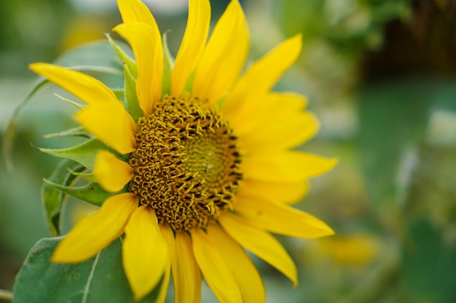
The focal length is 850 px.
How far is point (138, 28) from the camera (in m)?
0.37
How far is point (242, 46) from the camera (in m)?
0.43
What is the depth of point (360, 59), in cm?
62.2
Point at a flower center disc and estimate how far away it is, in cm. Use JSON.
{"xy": [186, 163], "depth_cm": 40.8}
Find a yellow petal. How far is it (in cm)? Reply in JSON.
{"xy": [280, 218], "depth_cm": 42.9}
